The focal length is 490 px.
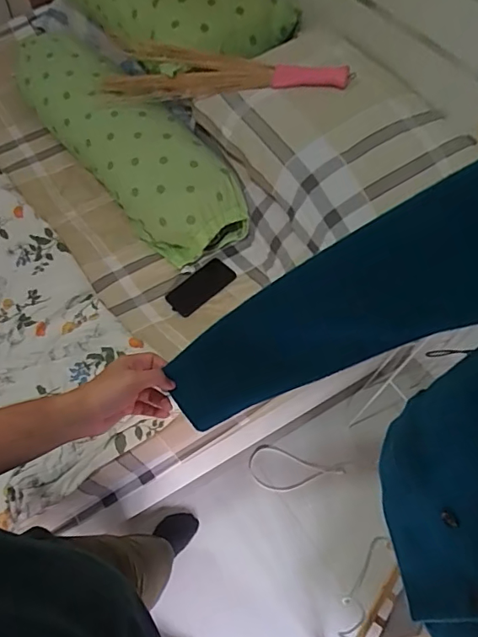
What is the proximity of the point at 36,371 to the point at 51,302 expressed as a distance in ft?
0.569

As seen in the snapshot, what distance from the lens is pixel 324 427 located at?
5.119 ft

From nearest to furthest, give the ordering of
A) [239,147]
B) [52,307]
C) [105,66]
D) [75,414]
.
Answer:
[75,414]
[52,307]
[239,147]
[105,66]

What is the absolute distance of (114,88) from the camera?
4.210 feet

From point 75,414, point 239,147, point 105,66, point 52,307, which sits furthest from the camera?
point 105,66

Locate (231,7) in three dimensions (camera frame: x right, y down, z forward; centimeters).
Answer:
(-2.5, -73.9, 126.4)

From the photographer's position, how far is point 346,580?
4.310ft

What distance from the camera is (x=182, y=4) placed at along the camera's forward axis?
1.266 m

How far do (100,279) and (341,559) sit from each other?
101.0 centimetres

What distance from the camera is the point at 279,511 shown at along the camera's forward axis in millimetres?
1414

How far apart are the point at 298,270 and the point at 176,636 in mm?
1165

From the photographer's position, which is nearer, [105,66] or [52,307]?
[52,307]

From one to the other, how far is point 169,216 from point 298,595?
42.30 inches

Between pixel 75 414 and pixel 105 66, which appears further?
pixel 105 66

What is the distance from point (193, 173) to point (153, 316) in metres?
0.342

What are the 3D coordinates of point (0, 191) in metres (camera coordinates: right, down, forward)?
(-0.610, -0.321, 1.232)

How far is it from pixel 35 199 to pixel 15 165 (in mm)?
132

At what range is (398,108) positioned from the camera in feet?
3.575

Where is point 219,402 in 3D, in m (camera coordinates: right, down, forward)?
(-0.024, 0.104, 0.590)

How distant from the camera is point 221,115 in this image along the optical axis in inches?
46.71

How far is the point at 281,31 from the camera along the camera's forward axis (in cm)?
131.5

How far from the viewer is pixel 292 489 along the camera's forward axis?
4.728 feet

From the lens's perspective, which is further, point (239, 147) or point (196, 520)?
point (196, 520)
